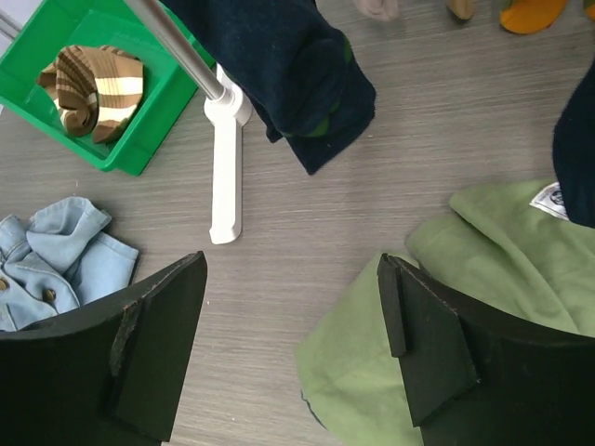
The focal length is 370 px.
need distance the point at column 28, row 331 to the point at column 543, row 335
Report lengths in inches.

3.8 inches

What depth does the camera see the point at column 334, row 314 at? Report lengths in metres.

0.322 metres

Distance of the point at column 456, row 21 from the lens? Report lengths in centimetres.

42.4 centimetres

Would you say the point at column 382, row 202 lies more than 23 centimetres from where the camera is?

yes

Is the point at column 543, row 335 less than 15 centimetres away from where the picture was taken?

yes

